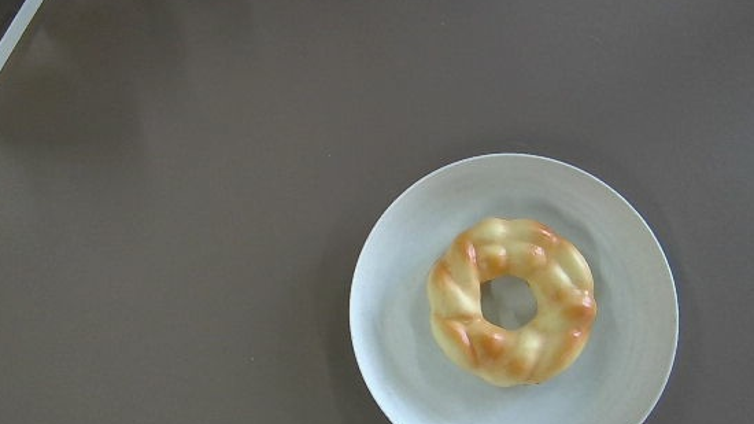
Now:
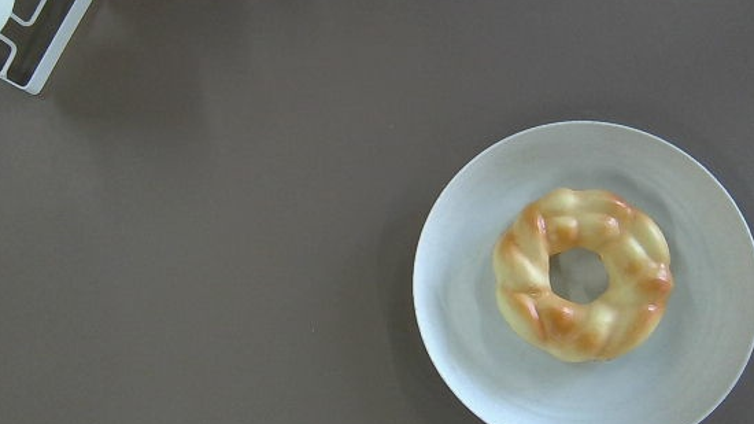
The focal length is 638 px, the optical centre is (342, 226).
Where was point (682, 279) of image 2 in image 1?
[605, 304]
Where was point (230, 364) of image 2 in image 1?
[168, 394]
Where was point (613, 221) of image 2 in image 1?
[539, 250]
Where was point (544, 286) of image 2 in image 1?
[476, 312]
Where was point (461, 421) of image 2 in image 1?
out of view
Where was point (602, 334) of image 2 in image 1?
[530, 359]
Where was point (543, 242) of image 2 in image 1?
[474, 270]
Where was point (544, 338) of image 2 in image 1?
[476, 363]
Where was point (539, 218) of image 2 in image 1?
[470, 248]
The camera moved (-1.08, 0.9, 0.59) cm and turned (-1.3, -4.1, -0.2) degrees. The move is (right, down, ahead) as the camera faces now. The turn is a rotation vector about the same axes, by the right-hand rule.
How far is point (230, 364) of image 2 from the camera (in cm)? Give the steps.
In image 1: (168, 394)
Lens distortion: small
Without the rotation = (168, 394) rotated by (1.3, 4.1, 0.2) degrees = (216, 375)
Disparity in x = 216 − 230 = -14 px
Pixels from centre = 216 − 342 = -126 px
Depth = (focal length × move right − pixels from centre × move ahead) ÷ disparity = (638 × (-1.08) − (-126) × 0.59) ÷ (-14) = (-689.04 − (-74.34)) ÷ (-14) = -614.7 ÷ (-14) = 43.9 cm
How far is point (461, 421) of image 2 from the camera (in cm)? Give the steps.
In image 1: out of view, so can't triangulate
Depth ≈ 40.6 cm
